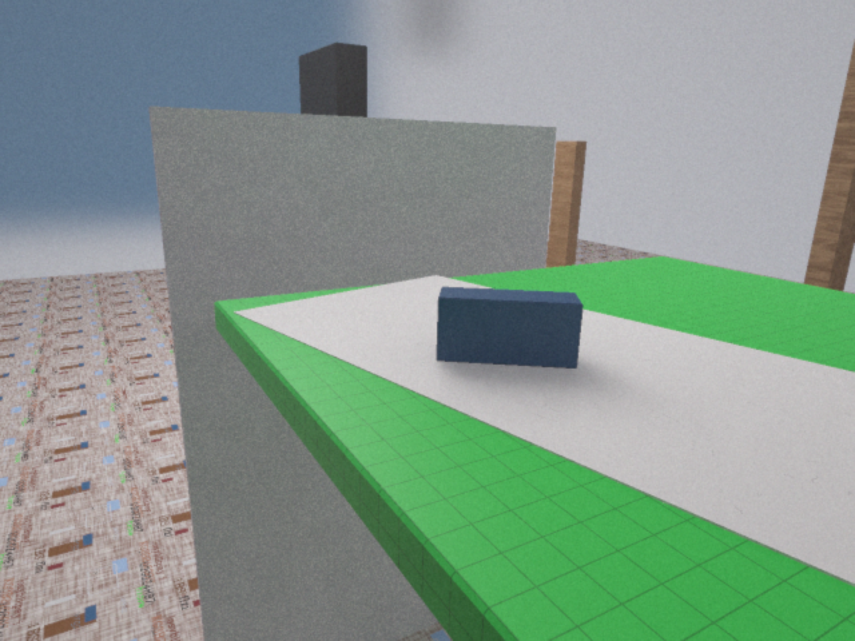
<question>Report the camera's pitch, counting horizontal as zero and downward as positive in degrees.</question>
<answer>16</answer>
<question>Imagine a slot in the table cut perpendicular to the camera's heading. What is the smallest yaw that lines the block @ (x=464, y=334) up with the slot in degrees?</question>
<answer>5</answer>
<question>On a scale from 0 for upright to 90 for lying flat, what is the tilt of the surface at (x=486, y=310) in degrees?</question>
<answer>0</answer>
